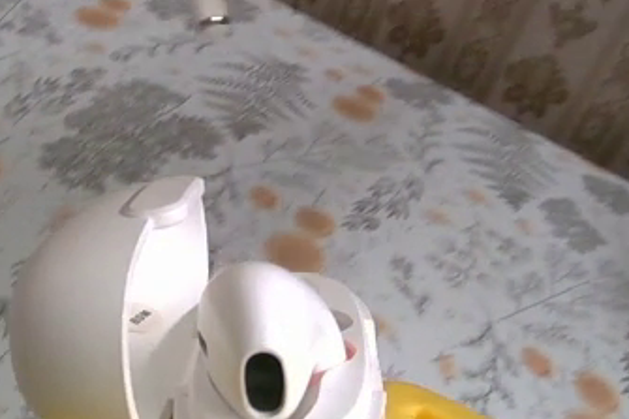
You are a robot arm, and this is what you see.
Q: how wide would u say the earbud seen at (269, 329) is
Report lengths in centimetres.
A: 1.3 cm
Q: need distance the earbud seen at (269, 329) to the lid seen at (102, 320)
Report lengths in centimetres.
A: 1.5 cm
